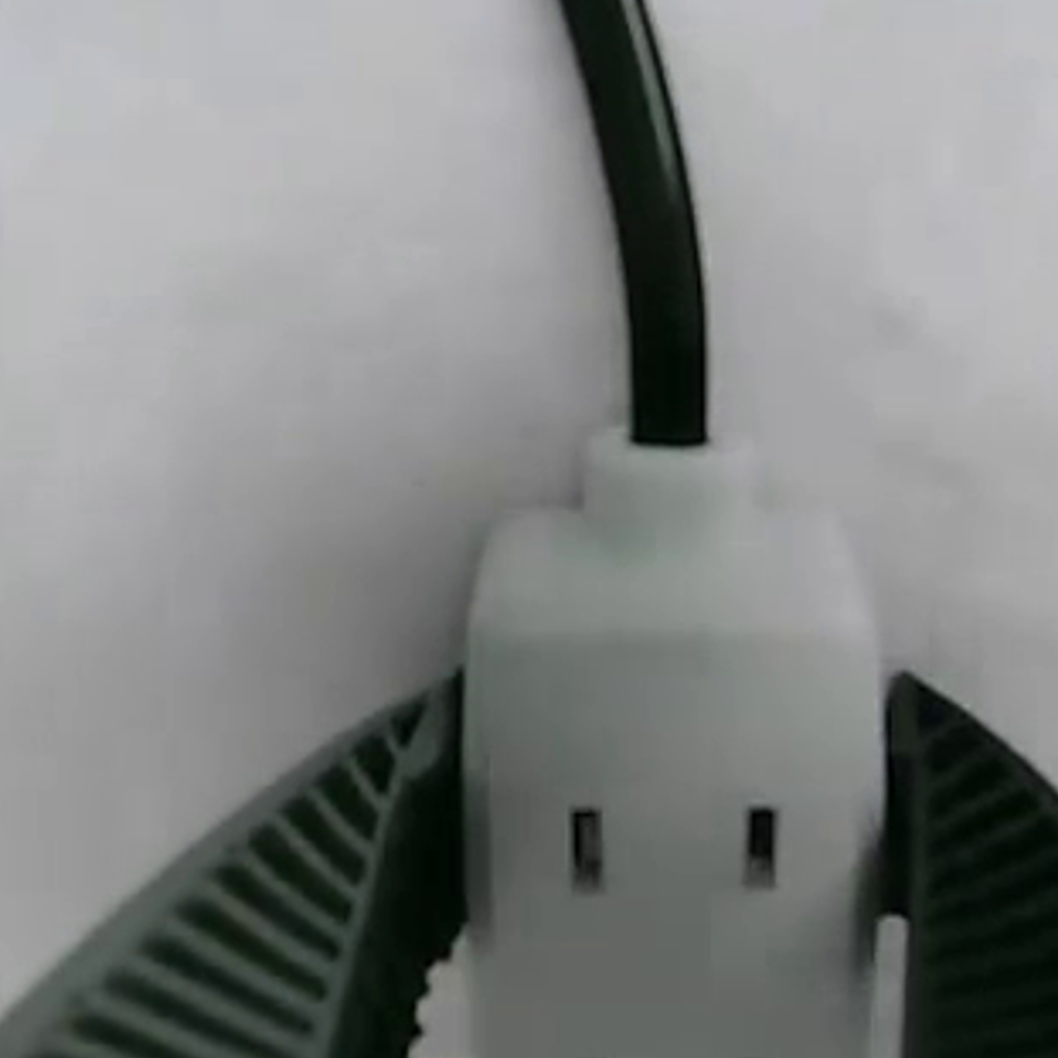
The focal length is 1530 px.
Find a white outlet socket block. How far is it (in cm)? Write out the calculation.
Location: (675, 661)
Edge pixels: (467, 802), (879, 802)
Apparent size = 879 - 467 = 412 px
True size ≈ 3.0 cm
Depth = focal length * true size / apparent size = 1530 * 3.0 / 412 = 11.1 cm
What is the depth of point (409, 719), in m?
0.124
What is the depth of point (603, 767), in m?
0.111
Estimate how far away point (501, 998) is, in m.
0.118
